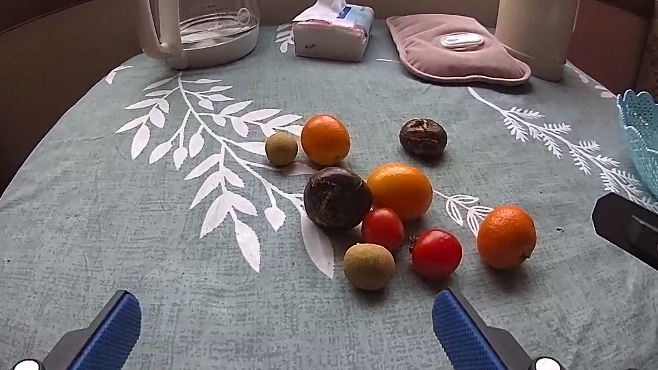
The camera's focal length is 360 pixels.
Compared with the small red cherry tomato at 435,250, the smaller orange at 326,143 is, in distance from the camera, farther.
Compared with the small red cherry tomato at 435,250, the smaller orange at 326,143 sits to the left in the photo.
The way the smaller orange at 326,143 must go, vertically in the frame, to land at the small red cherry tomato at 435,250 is down.
